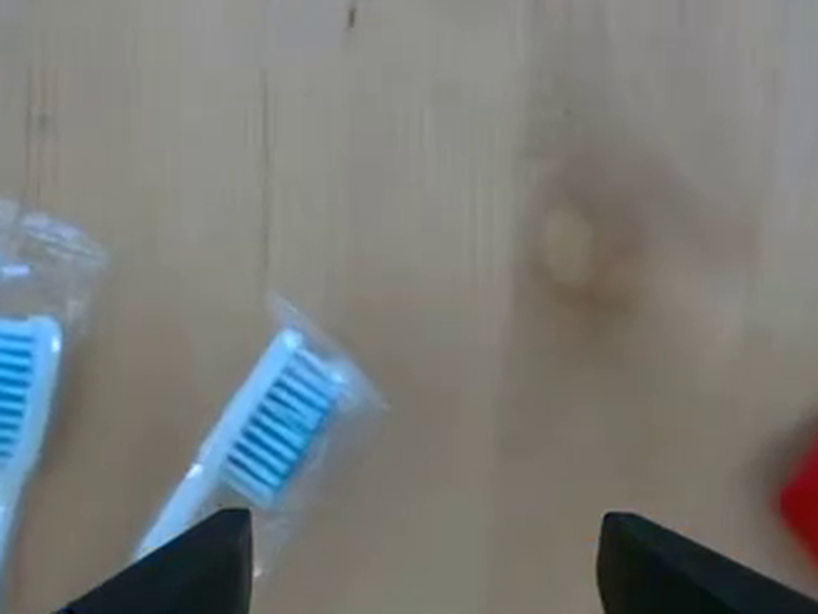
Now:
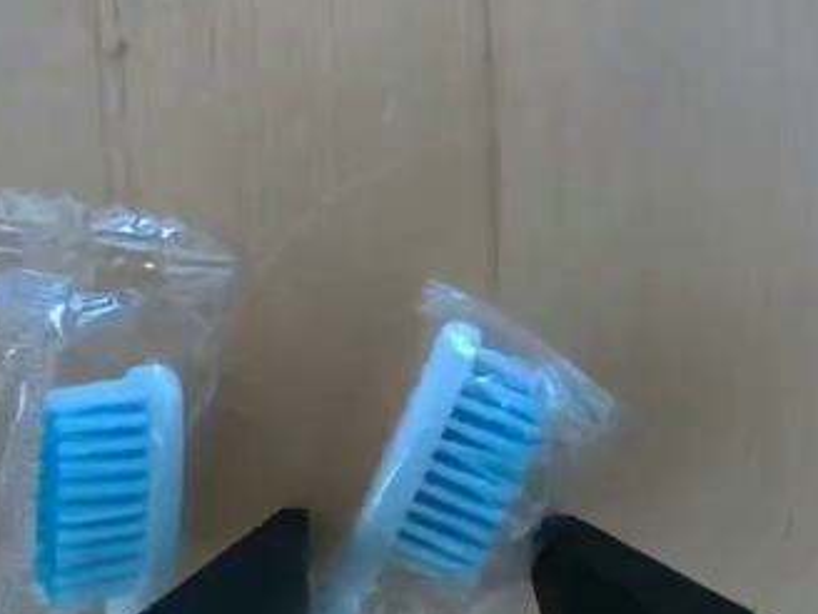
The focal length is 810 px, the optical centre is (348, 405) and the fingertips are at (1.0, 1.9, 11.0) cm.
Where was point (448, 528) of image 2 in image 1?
[263, 459]
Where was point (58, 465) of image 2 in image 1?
out of view
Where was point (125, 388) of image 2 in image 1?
[24, 327]
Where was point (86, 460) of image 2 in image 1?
out of view
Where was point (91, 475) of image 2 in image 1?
out of view
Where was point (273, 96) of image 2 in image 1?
[138, 158]
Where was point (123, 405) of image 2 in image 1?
[20, 337]
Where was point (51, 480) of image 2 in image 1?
out of view
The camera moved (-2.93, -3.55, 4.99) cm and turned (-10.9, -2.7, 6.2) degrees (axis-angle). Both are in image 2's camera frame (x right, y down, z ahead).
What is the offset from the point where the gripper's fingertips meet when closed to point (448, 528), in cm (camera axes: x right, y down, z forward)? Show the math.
In image 1: (263, 459)
Lens distortion: small
Without the rotation = (263, 459) rotated by (10.9, 2.7, -6.2) degrees = (299, 312)
Parallax in y = 312 - 528 = -216 px
Pixels from centre = 312 - 405 = -93 px
Depth = (focal length * move down - pixels from centre * move ahead) / parallax = (810 * (-3.55) - (-93) * 4.99) / (-216) = (-2875.5 - (-464.07)) / (-216) = -2411.43 / (-216) = 11.2 cm
Right of the camera = (x - centre x) * depth / focal length = (448 - 348) * 11.2 / 810 = 1.4 cm
Down from the camera = (y - centre y) * depth / focal length = (528 - 405) * 11.2 / 810 = 1.7 cm
From the fingertips = (right, down, depth) - fingertips = (1.4, 1.7, 11.2) - (1.0, 1.9, 11.0) = (0.4, -0.2, 0.2) cm
If I closed now, would that point be between the fingertips? yes
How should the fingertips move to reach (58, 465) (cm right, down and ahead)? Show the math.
In image 1: out of view, so can't triangulate
Estimated depth: about 9.3 cm
Right of the camera = (x - centre x) * depth / focal length = (58 - 348) * 9.3 / 810 = -3.3 cm
Down from the camera = (y - centre y) * depth / focal length = (465 - 405) * 9.3 / 810 = 0.7 cm
From the fingertips = (right, down, depth) - fingertips = (-3.3, 0.7, 9.3) - (1.0, 1.9, 11.0) = (-4.3, -1.2, -1.7) cm
If I closed now, would that point be between the fingertips? maybe
